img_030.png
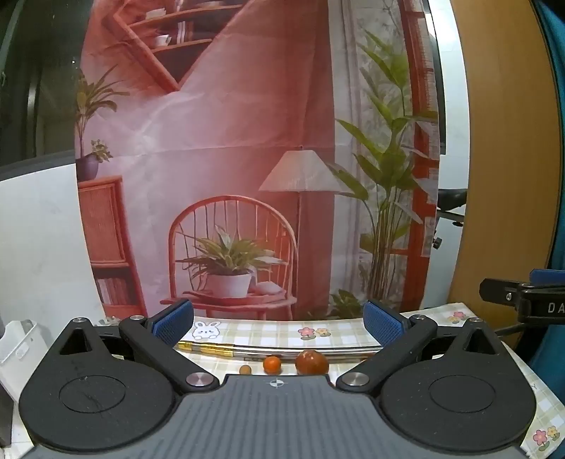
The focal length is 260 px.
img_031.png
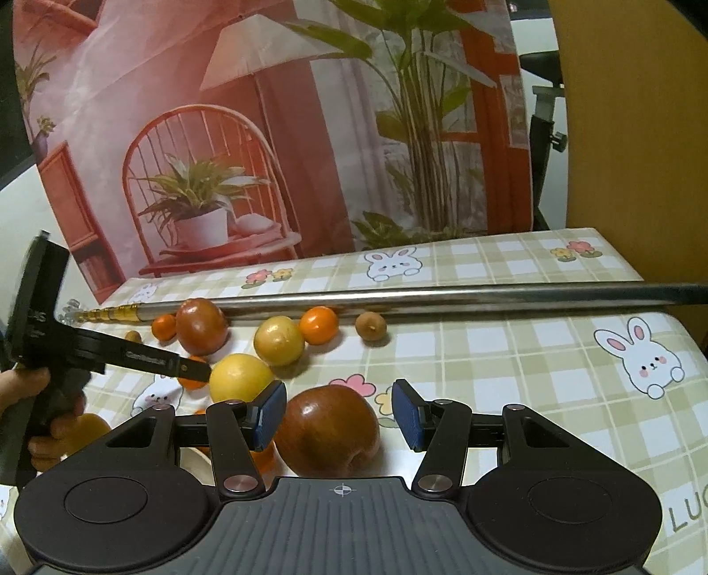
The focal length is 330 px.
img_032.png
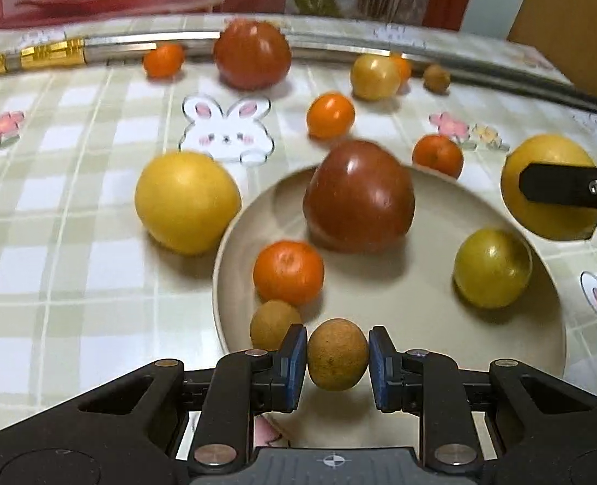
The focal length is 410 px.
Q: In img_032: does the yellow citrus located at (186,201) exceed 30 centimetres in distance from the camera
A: No
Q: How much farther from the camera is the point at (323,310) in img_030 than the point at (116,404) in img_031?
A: 57.0 centimetres
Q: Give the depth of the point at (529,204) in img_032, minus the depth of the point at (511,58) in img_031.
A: -23.6 centimetres
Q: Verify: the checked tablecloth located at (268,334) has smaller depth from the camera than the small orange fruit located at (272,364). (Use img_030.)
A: No
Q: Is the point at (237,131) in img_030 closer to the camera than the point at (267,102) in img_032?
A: No
